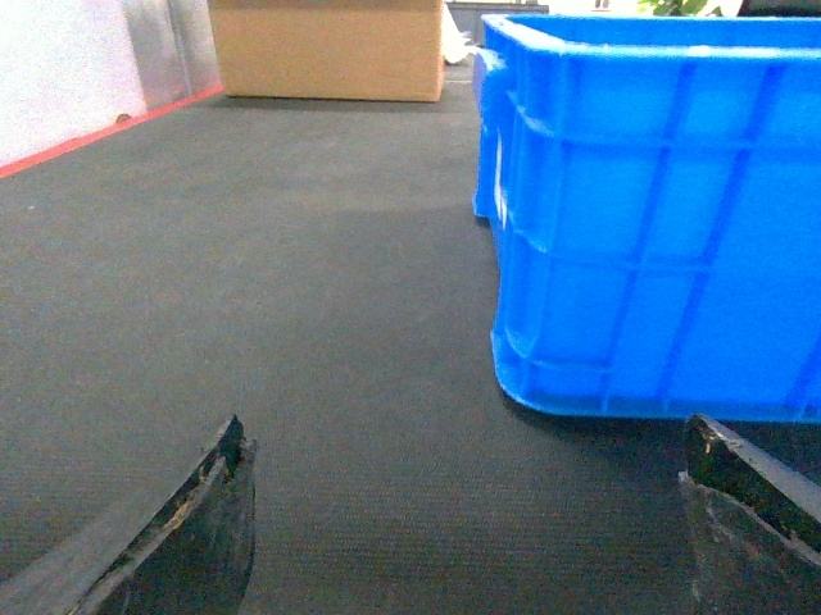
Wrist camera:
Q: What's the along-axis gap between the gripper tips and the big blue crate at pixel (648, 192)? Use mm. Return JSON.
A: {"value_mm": 123}
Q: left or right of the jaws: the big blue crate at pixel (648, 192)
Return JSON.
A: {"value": "right"}
